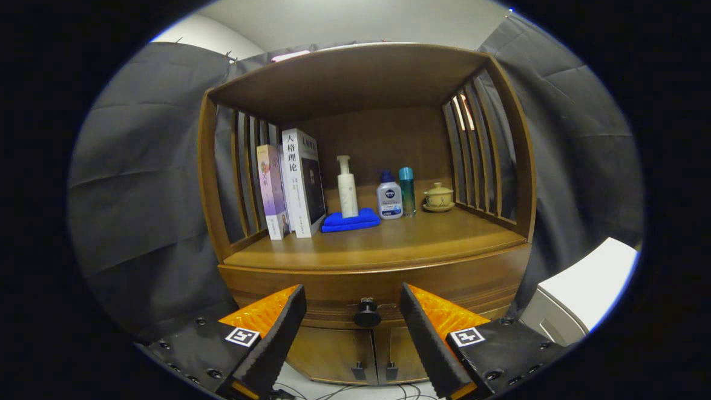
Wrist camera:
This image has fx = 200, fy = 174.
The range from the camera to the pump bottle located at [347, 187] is 48.8 cm.
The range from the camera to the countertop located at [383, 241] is 34.0 cm.
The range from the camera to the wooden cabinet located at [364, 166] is 58.3 cm.
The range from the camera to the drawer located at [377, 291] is 24.9 cm.
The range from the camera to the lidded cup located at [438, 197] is 48.2 cm.
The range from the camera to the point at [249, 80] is 27.6 cm.
